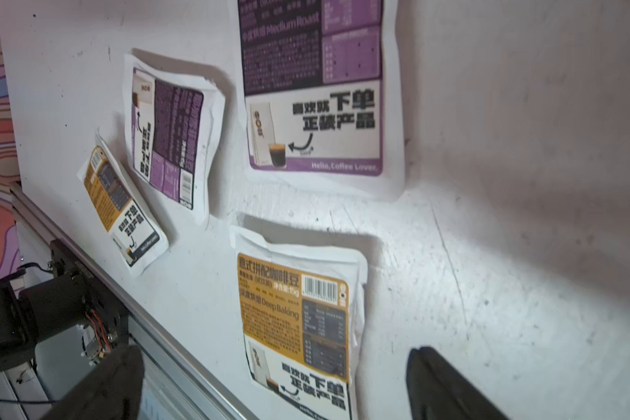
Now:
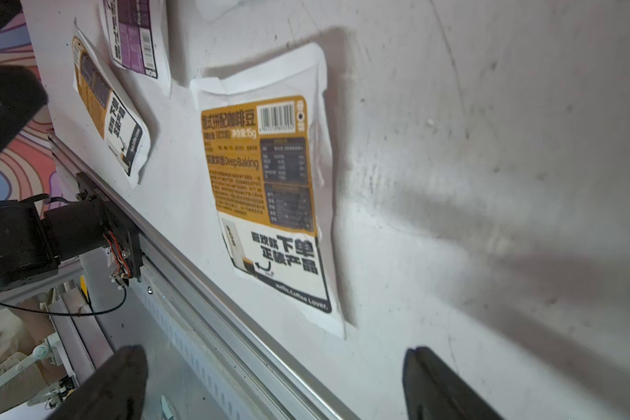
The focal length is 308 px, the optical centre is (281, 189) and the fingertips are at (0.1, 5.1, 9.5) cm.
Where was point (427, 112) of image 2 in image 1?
[439, 314]
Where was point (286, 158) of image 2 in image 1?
[327, 321]
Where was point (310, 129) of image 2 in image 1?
[350, 306]
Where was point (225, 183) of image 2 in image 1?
[260, 318]
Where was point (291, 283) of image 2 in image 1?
[316, 410]
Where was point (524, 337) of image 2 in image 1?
out of view
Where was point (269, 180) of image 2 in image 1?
[308, 331]
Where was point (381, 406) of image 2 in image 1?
out of view
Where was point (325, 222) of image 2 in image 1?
[353, 370]
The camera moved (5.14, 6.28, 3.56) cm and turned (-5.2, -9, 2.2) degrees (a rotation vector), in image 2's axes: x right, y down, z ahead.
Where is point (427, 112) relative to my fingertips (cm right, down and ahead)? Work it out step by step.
In image 1: (439, 314)
Lens distortion: small, but non-square pixels can throw off triangulation
Estimated depth ≈ 10.1 cm
Right of the camera = (x − centre x) × depth / focal length = (427 − 281) × 10.1 / 308 = 4.8 cm
Down from the camera = (y − centre y) × depth / focal length = (112 − 189) × 10.1 / 308 = -2.5 cm
Offset = (right, down, depth) − fingertips = (4.8, -2.5, 10.1) − (0.1, 5.1, 9.5) = (4.7, -7.6, 0.6) cm
If I closed now, would that point be between the fingertips? no
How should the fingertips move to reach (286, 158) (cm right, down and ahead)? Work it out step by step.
In image 1: (327, 321)
Lens distortion: small, but non-square pixels can throw off triangulation
Estimated depth ≈ 13.5 cm
Right of the camera = (x − centre x) × depth / focal length = (286 − 281) × 13.5 / 308 = 0.2 cm
Down from the camera = (y − centre y) × depth / focal length = (158 − 189) × 13.5 / 308 = -1.4 cm
Offset = (right, down, depth) − fingertips = (0.2, -1.4, 13.5) − (0.1, 5.1, 9.5) = (0.1, -6.5, 4.0) cm
If I closed now, would that point be between the fingertips? no
